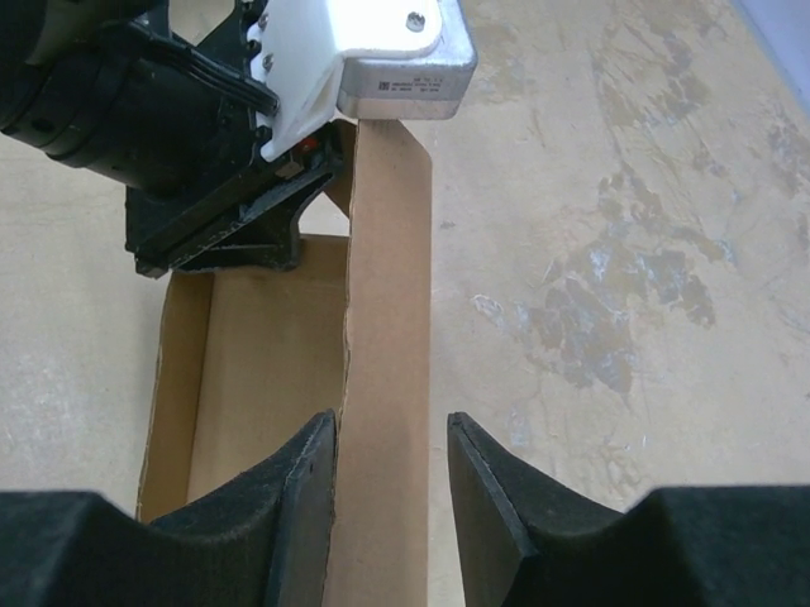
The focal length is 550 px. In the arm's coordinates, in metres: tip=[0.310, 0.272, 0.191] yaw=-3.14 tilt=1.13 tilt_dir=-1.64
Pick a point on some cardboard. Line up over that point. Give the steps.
Cardboard: at (290, 344)
Where the gripper would land: (392, 408)
Offset right in the image ≈ -0.037 m
Offset up in the image ≈ 0.061 m
Image right, in the arm's axes = (cos(yaw), sin(yaw)) = (cos(-3.14), sin(-3.14)) = (-1.000, -0.002)
Image up, in the arm's axes = (-sin(yaw), cos(yaw)) = (0.002, -1.000)
Move = offset right × image right + offset up × image up = -0.037 × (-1.000, -0.002) + 0.061 × (0.002, -1.000) = (0.037, -0.061) m
Target = tip + move = (0.310, 0.272) + (0.037, -0.061) = (0.347, 0.211) m
Distance to move = √(0.037² + (-0.061)²) = 0.071 m
Lined up to begin with (within 0.02 m)? 0.071 ≥ 0.02, so no
